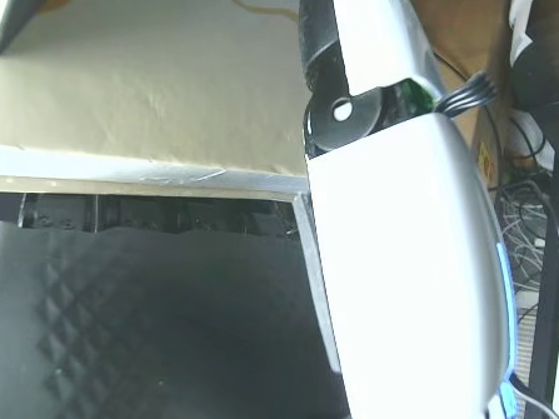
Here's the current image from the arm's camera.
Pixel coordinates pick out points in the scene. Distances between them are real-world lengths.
| line length point (490, 6) to point (450, 8) | 0.069 metres |
| viewer distance to point (450, 8) | 0.734 metres |
| point (450, 70) distance from viewpoint | 0.673 metres |
| point (433, 16) distance from lens | 0.745 metres |
| camera range to point (490, 6) | 0.691 metres |
| distance camera to point (549, 48) | 0.623 metres |
| dist point (433, 16) to point (450, 70) | 0.141 metres |
